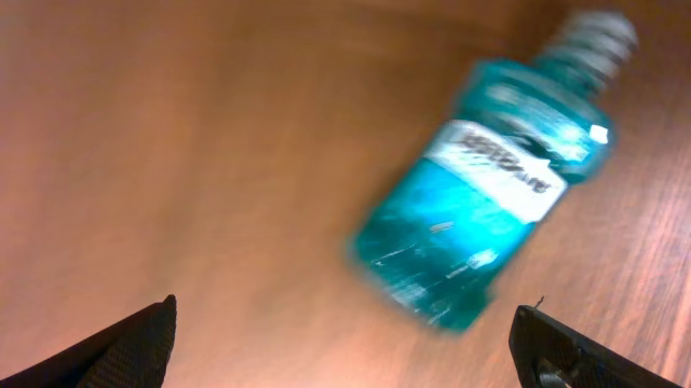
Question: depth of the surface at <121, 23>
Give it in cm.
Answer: 27.4

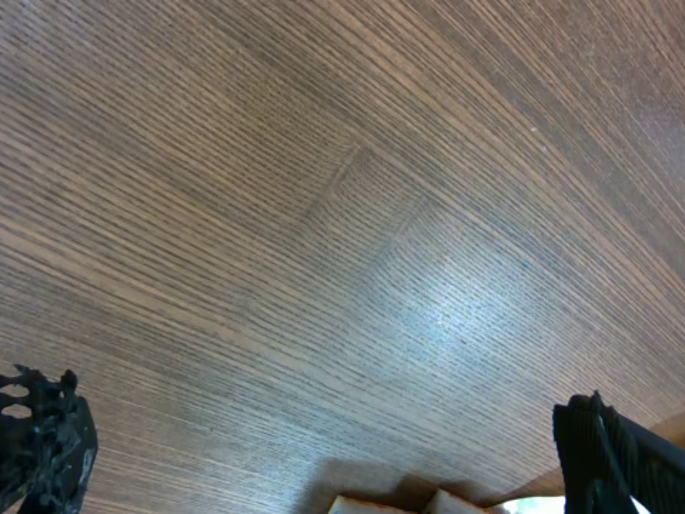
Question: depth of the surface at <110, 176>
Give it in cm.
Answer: 14.9

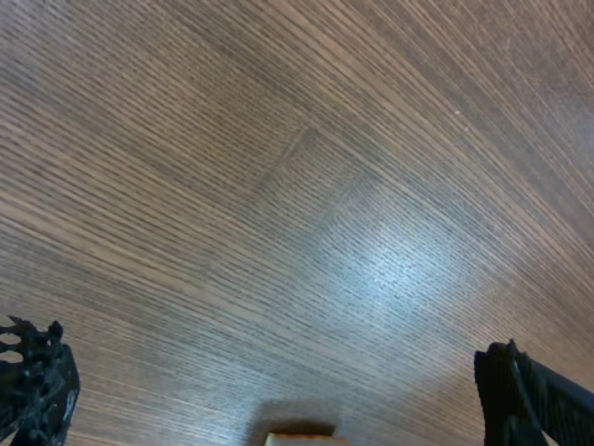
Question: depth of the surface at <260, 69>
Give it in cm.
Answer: 15.8

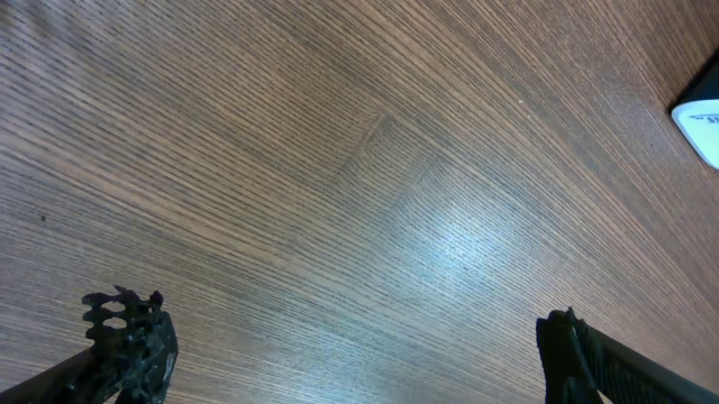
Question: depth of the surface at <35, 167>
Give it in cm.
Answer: 13.9

